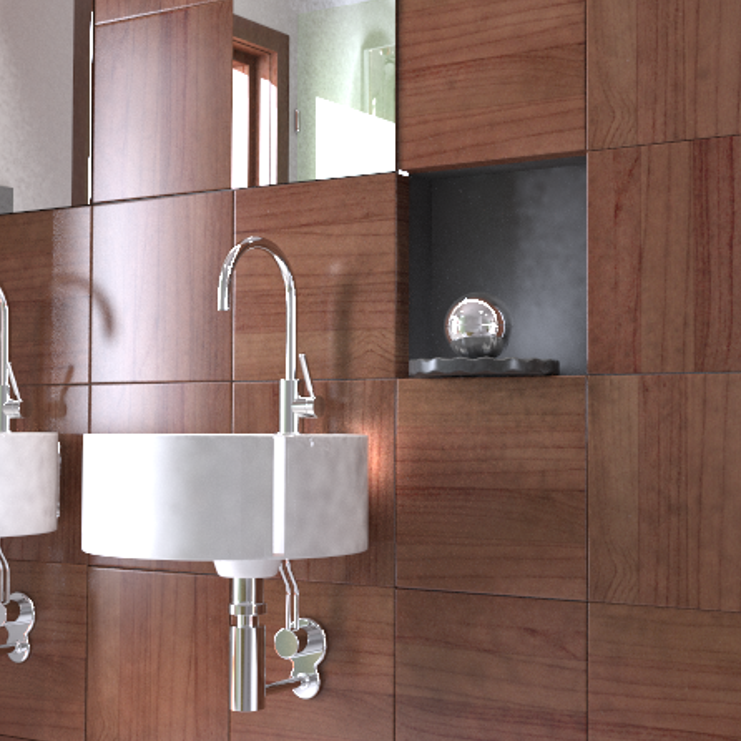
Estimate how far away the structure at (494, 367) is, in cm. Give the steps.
Edges: (409, 367), (560, 367)
Real size ≈ 22.3 cm
Size in the image = 560 - 409 = 151 px
Focal length ≈ 1470 px
Distance = focal length · real size / size in the image = 1470 · 22.3 / 151 = 217.1 cm
